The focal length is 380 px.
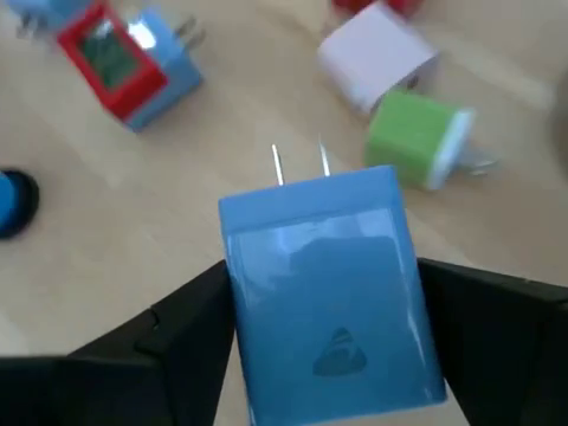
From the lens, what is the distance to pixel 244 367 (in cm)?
8.7

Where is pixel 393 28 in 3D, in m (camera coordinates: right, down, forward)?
(0.053, -0.090, 0.184)

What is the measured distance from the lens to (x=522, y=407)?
63 mm

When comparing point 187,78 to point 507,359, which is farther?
point 187,78

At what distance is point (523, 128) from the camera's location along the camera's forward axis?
0.604 ft

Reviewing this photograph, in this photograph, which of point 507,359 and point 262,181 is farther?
point 262,181

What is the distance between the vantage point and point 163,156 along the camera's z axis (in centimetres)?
22.4

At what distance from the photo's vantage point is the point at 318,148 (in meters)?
0.205

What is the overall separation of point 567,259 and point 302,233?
5.68 inches

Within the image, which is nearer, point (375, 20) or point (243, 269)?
point (243, 269)

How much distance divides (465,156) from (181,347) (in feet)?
0.535

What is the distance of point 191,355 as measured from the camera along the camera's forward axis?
68 mm

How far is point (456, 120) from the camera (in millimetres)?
159

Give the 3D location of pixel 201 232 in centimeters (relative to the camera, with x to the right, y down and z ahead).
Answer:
(-4.4, 1.0, 20.7)

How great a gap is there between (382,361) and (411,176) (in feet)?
0.361

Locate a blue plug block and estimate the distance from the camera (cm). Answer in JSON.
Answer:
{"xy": [328, 284], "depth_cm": 8.6}

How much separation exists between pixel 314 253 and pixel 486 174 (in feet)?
0.439

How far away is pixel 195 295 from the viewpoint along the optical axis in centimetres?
8.0
